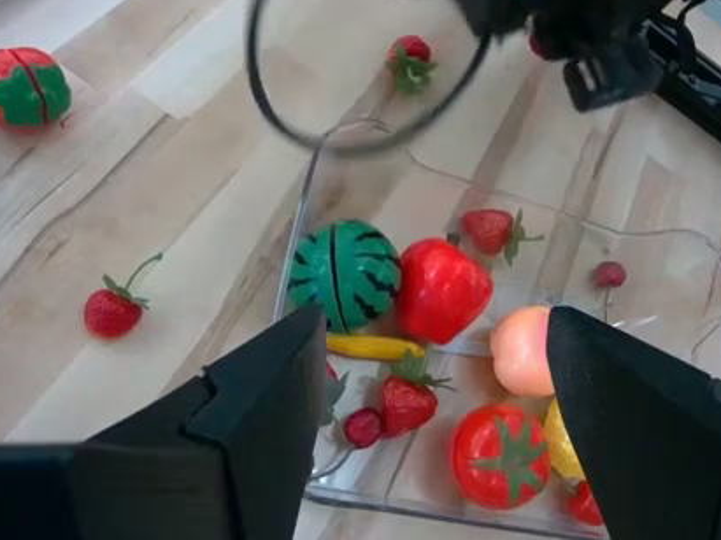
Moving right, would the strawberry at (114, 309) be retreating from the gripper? nope
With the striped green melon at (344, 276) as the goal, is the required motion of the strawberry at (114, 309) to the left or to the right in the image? right
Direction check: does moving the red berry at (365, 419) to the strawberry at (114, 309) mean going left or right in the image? left
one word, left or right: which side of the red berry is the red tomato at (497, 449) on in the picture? right
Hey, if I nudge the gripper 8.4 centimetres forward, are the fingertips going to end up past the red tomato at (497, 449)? nope
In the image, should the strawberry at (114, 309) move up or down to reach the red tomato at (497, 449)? down
